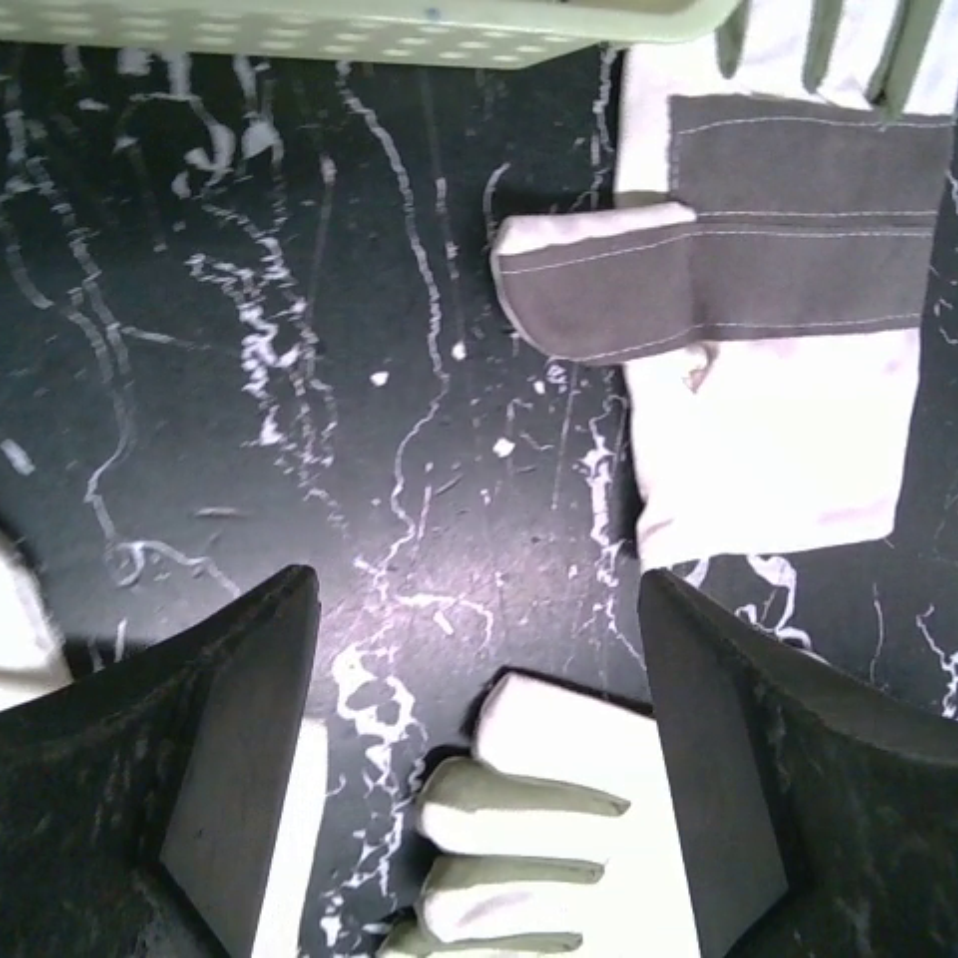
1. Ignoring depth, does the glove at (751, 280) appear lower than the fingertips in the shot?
no
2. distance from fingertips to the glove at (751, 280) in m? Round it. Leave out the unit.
0.17
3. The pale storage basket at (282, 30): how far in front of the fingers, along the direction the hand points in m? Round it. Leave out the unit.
0.11
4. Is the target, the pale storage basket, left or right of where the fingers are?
left
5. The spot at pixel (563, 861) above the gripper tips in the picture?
no
